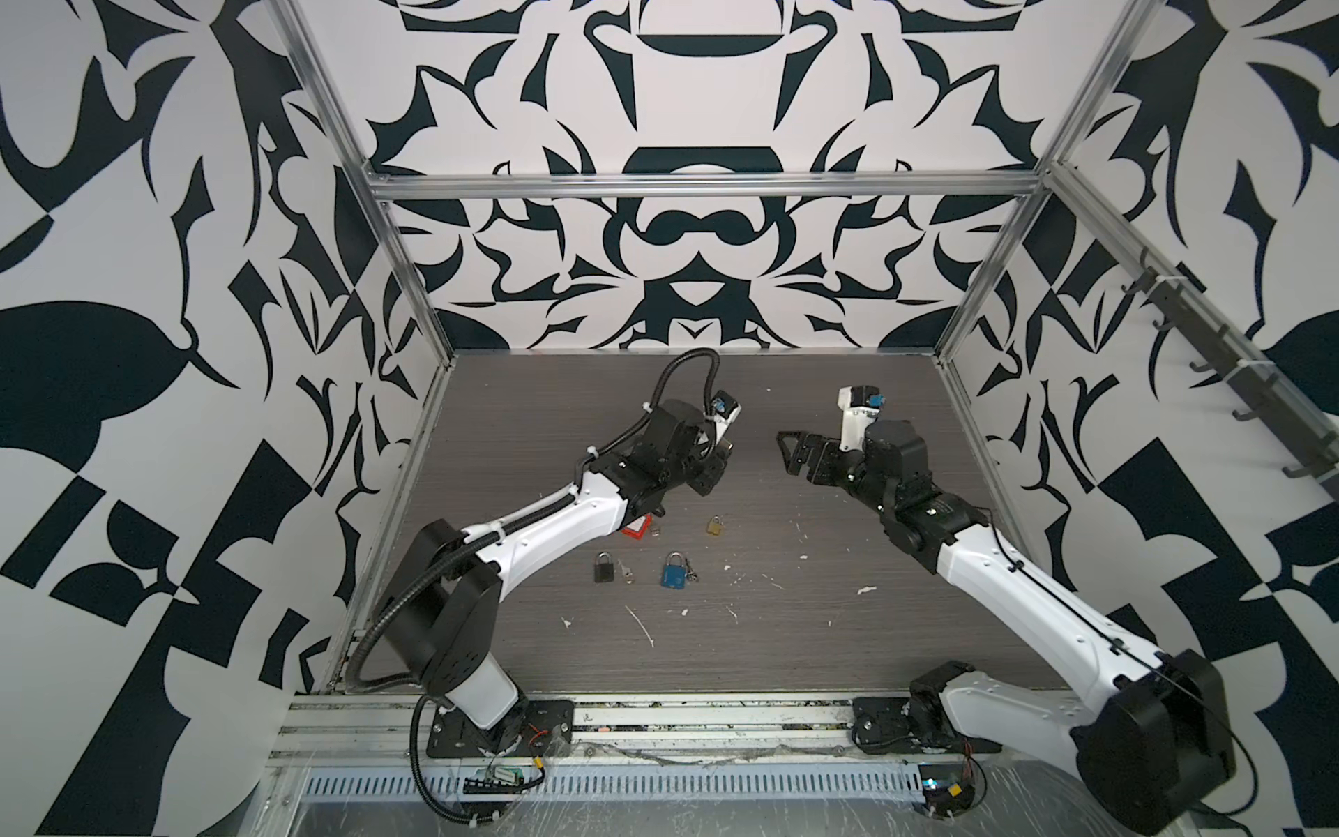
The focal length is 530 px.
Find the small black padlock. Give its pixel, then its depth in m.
(603, 570), 0.901 m
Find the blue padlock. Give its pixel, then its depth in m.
(673, 577), 0.891 m
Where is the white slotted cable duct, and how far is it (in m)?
(853, 779), 0.721 m
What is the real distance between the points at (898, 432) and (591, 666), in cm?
57.6
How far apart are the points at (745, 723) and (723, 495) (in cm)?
33.3
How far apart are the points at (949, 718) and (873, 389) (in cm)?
41.7
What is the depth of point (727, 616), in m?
0.865
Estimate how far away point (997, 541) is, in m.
0.544
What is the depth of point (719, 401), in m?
0.724
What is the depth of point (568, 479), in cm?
57.2
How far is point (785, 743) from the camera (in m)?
0.747
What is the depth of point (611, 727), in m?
0.766
